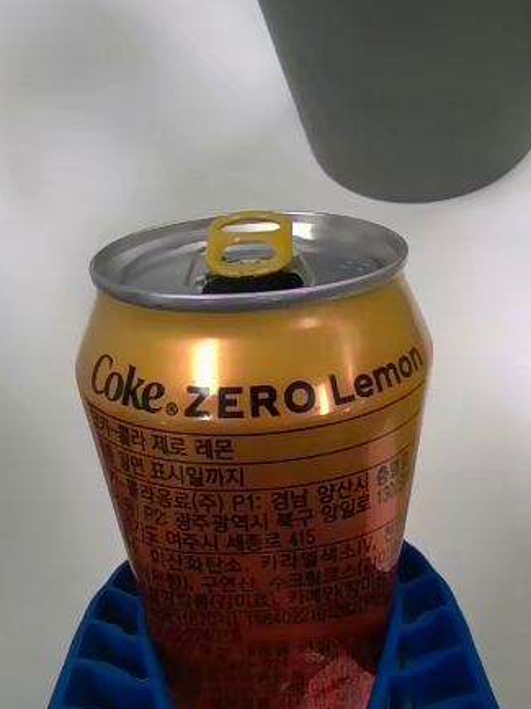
[request] Depth to the gray bin at (412, 5), please. Tell me briefly.
[reply] Close to 288mm.
[request] Which is nearer to us in this shot, pixel (162, 7) or pixel (450, 469)? Tell me briefly.
[reply] Going with pixel (450, 469).
[request] Can you estimate how far the gray bin at (412, 5) is from pixel (174, 90)? Answer in a sentence.
[reply] That's roughly 286mm.
